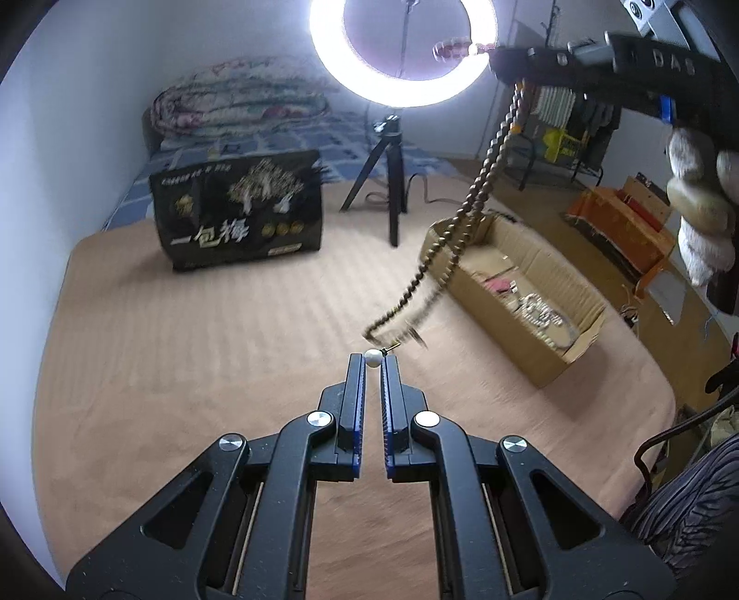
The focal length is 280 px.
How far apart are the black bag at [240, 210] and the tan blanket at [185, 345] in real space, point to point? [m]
0.182 m

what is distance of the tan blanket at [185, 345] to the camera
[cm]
26.3 cm

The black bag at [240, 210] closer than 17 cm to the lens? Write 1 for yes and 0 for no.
0

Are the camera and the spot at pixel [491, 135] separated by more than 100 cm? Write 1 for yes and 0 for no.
1

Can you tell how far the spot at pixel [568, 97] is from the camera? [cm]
134.5 cm

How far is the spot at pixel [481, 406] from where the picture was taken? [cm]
26.2 cm

